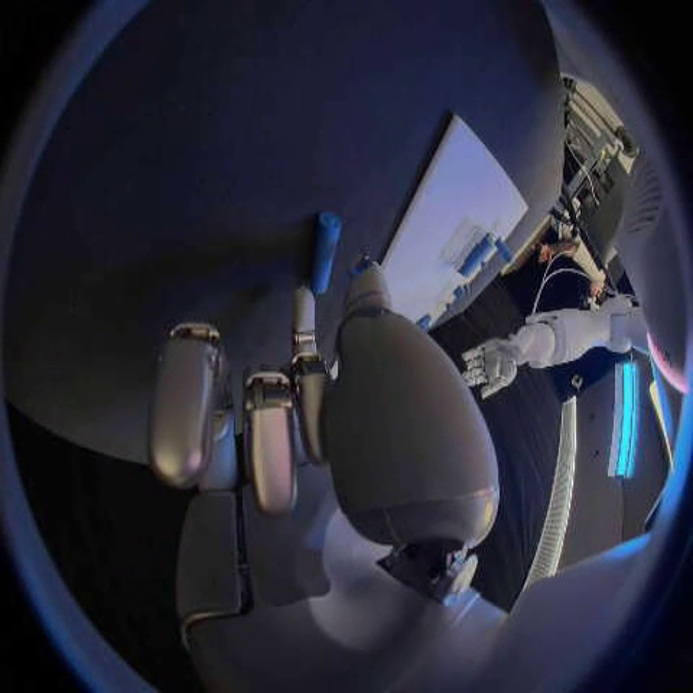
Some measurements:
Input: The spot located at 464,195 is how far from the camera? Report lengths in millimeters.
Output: 153 mm
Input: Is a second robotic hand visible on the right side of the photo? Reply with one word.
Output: Yes
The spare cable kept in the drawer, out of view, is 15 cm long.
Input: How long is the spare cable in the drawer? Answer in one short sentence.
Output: The spare cable is 15 cm long.
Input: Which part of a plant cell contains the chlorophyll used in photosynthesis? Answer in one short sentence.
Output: Chlorophyll is found in the chloroplasts.
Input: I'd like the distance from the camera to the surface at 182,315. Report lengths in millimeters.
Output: 106 mm
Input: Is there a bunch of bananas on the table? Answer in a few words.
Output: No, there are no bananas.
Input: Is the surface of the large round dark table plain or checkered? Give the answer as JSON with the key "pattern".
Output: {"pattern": "plain"}
